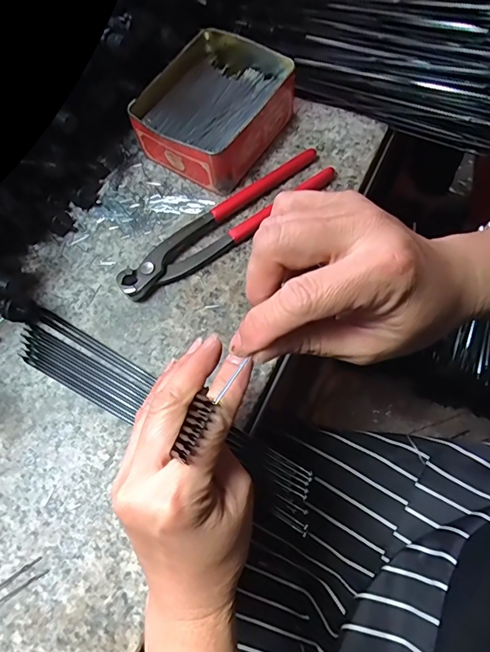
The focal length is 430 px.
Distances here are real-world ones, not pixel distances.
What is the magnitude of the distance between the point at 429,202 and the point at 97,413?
3.658ft

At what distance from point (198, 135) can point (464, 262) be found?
243 millimetres

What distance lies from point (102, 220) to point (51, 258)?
53 mm

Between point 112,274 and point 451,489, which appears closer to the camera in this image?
point 112,274

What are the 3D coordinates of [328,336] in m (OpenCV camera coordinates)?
(0.038, 0.005, 0.193)

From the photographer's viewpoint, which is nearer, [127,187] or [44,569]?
[44,569]

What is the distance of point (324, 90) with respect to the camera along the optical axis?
1.298 feet

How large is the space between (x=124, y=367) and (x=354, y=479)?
24.2 cm

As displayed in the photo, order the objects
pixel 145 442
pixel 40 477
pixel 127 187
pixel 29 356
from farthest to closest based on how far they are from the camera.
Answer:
pixel 127 187
pixel 29 356
pixel 40 477
pixel 145 442

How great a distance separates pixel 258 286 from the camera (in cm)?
18.6

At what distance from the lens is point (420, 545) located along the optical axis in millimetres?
359

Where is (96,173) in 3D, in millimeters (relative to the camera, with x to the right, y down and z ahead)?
(-130, -134, 375)

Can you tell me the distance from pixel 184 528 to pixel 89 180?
0.992 feet

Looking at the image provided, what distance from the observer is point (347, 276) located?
16.6cm

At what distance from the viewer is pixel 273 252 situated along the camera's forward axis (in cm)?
17.4

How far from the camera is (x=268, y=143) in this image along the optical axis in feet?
1.220

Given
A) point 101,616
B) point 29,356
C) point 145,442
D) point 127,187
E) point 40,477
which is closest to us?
point 145,442

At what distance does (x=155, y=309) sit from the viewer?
33.2 cm

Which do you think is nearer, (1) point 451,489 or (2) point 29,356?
(2) point 29,356

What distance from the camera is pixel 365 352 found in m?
0.195

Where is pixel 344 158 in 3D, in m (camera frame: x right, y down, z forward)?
(0.086, -0.145, 0.371)

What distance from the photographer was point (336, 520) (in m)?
0.397

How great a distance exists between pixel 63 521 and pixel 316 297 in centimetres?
23.2
